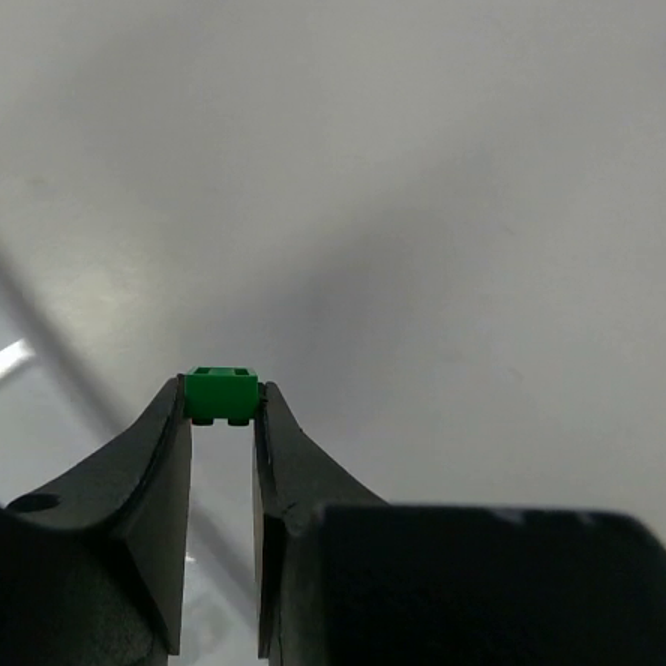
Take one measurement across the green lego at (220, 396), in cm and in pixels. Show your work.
True size ≈ 1.6 cm
Opposite edges: (185, 396), (258, 396)
Size in the image = 258 - 185 = 73 px
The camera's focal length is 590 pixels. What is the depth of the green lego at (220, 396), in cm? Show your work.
Distance from the camera = focal length × true size / size in the image = 590 × 1.6 / 73 = 12.9 cm
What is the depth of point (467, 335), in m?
0.320
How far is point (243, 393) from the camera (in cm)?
13.2
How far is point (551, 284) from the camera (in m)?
0.325
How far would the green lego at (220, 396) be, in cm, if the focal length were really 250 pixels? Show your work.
Distance from the camera = focal length × true size / size in the image = 250 × 1.6 / 73 = 5.5 cm
